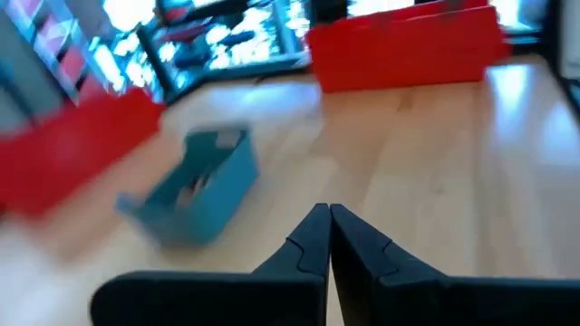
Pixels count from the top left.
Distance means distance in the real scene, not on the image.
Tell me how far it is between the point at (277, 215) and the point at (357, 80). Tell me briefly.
It comes to 29.7 cm.
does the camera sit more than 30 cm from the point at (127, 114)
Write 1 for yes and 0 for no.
1
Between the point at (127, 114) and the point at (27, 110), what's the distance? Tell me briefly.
Just about 361.3 cm.
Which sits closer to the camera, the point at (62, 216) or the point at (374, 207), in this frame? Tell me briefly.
The point at (374, 207) is the nearer one.
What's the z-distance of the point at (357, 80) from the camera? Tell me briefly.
Close to 48.8 cm.
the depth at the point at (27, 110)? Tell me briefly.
307.0 cm from the camera.
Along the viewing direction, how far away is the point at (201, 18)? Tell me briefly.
220.2 cm.
